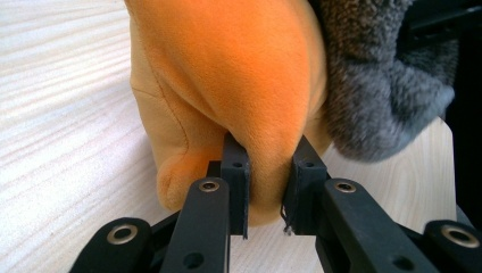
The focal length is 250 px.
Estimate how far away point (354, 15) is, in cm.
9.0
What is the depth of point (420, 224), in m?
0.21
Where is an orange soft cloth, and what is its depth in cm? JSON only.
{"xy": [230, 63], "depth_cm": 8.5}
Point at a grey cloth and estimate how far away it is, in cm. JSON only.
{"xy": [390, 90], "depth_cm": 10.0}
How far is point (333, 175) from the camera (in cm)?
20.9
